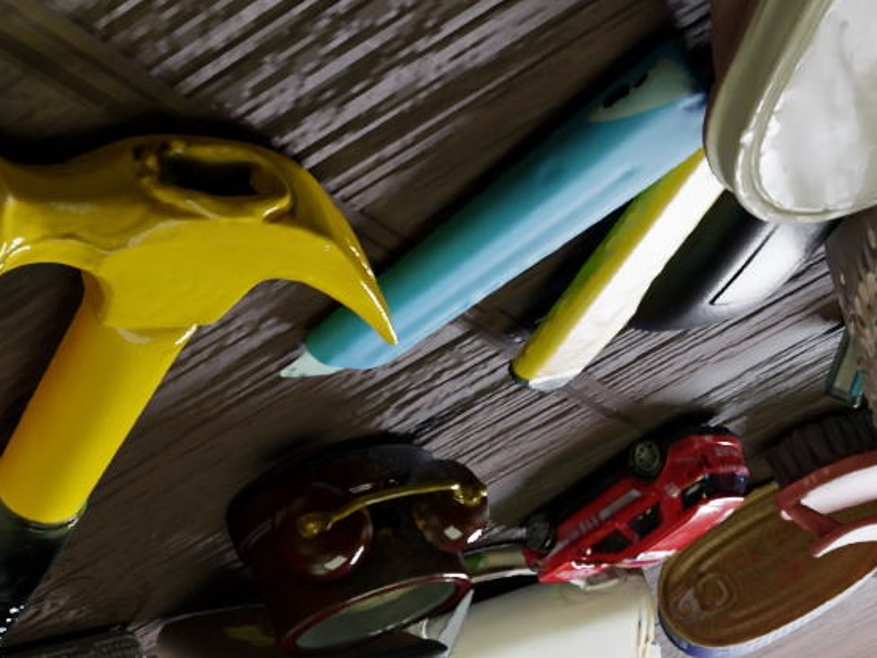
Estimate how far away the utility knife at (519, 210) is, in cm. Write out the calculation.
Edge pixels: (287, 377), (694, 72)
Physical size across the view ≈ 14.2 cm
Size in pixels = sqrt((694 - 287)^2 + (377 - 72)^2) = 509 px
Focal length ≈ 1460 px
Distance = focal length * physical size / size in pixels = 1460 * 14.2 / 509 = 40.7 cm
